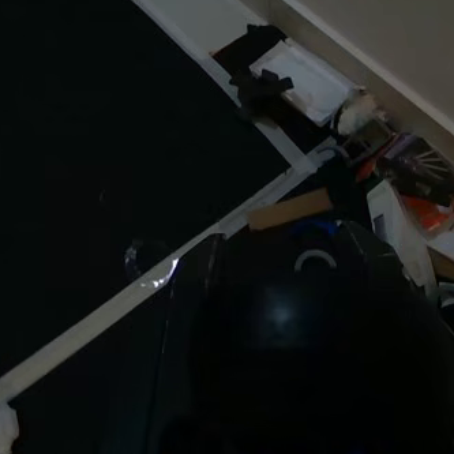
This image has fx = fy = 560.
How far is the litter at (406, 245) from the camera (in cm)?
77.4
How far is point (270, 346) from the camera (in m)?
0.083
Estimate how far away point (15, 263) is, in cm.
86.6
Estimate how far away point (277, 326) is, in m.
0.085
